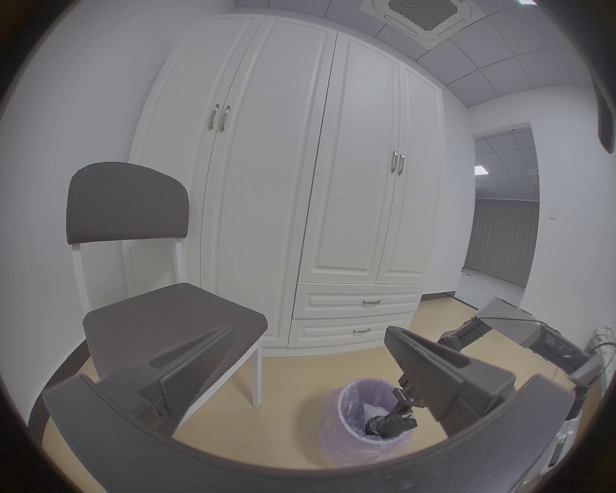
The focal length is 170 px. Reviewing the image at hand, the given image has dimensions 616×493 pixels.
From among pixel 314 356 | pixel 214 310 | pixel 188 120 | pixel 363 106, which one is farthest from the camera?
pixel 314 356

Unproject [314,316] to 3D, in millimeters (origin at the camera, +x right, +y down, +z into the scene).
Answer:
(35, 318, 750)

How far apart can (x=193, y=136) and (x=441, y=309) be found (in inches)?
97.59

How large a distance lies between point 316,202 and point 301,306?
1.483 ft

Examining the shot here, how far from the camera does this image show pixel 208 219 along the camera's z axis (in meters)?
0.56

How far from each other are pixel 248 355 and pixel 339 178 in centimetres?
68.6

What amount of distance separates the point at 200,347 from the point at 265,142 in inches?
26.38

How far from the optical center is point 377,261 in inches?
30.46

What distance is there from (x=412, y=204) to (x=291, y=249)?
2.144ft

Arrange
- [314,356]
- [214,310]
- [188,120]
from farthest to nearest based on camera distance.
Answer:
[314,356]
[188,120]
[214,310]

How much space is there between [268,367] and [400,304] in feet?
2.59

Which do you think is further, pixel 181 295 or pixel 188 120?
pixel 188 120

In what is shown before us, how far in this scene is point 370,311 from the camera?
0.82 m

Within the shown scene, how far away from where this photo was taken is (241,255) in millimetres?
621

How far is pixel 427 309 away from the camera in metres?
1.52

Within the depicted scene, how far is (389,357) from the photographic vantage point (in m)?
0.83

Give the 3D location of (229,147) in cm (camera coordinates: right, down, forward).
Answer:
(-28.9, -37.3, 52.6)

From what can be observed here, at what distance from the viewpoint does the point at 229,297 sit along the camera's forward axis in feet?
2.11

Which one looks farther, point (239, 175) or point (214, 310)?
point (239, 175)

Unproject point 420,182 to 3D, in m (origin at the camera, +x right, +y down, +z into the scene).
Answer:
(0.599, -0.350, 0.745)

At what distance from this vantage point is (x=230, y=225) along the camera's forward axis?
58.9 centimetres

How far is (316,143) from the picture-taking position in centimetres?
59.6

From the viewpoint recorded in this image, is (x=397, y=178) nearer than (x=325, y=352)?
Yes
